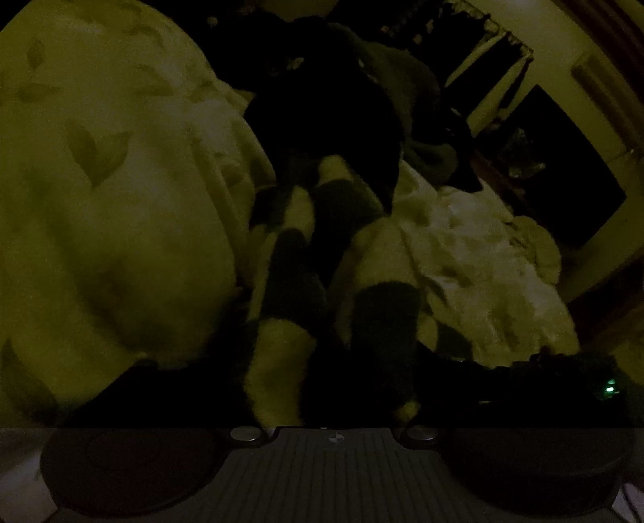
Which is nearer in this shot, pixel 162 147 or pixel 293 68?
pixel 162 147

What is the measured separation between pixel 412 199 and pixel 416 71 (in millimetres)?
364

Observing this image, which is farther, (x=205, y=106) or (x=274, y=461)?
(x=205, y=106)

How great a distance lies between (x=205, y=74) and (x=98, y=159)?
5.04 inches

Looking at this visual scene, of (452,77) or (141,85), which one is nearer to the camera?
(141,85)

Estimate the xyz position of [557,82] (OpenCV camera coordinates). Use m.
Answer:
(1.576, -1.352, 1.346)

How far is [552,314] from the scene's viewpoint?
0.557m

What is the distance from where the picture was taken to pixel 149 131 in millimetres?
87

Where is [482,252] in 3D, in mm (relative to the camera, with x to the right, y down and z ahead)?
(239, -35, 445)

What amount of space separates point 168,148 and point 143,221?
0.037m

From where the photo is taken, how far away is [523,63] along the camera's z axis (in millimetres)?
1298

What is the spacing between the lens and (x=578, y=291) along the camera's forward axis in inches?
67.86

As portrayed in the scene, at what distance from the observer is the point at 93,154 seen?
0.064 metres

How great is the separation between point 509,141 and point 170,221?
2070 millimetres

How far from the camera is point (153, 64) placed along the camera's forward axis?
0.095 metres

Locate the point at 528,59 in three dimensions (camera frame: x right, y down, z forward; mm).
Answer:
(1270, -1408, 1275)

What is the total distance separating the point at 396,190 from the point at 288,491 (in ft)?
1.260

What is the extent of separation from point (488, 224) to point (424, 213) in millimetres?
382

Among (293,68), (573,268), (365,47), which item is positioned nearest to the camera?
(293,68)

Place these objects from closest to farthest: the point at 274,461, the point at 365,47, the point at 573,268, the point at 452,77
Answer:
the point at 274,461 < the point at 365,47 < the point at 452,77 < the point at 573,268

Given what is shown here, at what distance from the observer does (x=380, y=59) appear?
0.430 metres

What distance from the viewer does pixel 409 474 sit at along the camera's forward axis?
4.9 centimetres

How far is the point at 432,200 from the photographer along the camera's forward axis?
18.35 inches
